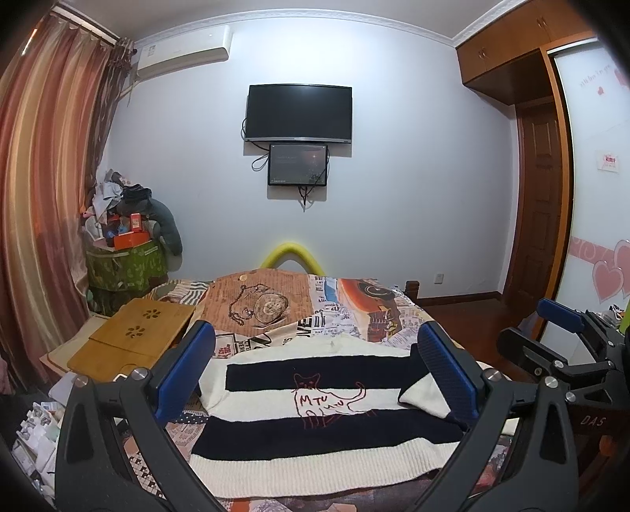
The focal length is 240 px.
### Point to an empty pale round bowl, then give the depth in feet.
I can't see the empty pale round bowl here.

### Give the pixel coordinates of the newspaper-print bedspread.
(354, 315)

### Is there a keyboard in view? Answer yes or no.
No

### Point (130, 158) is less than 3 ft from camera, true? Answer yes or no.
No

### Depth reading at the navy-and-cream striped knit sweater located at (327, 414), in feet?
Maybe 1.1 ft.

